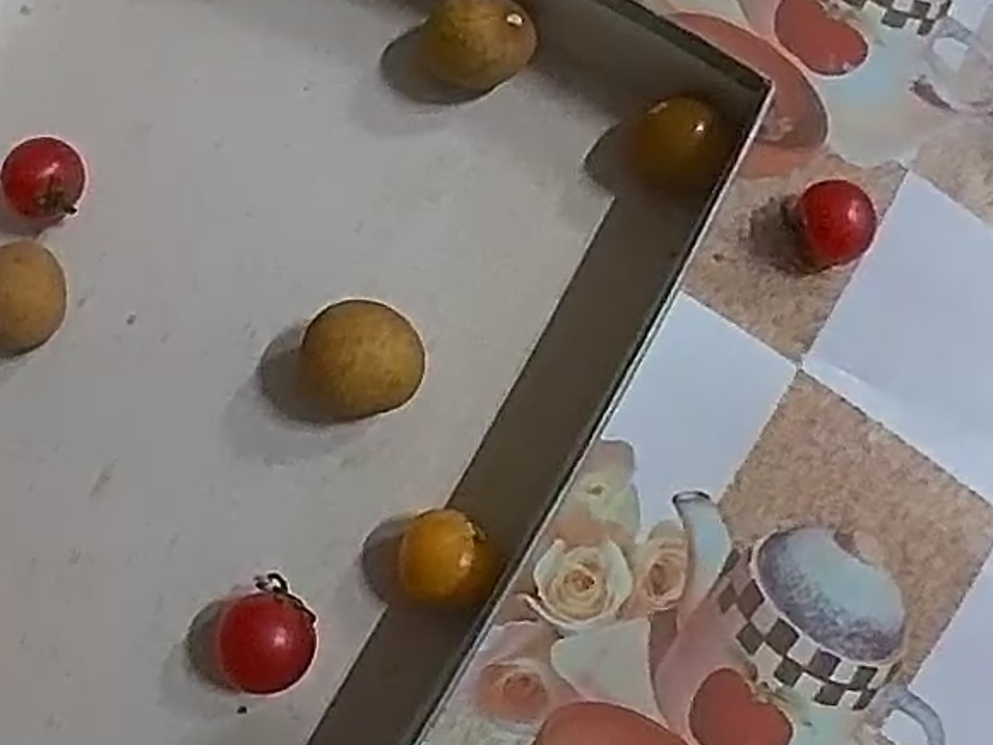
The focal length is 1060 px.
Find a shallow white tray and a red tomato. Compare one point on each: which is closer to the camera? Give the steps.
Shallow white tray: pixel (197, 7), depth ≈ 26.2 cm
Red tomato: pixel (264, 643), depth ≈ 22.7 cm
Depths: 22.7 < 26.2
Answer: red tomato
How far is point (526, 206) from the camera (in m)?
0.248
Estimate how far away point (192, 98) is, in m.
0.260
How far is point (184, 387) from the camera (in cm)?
25.2
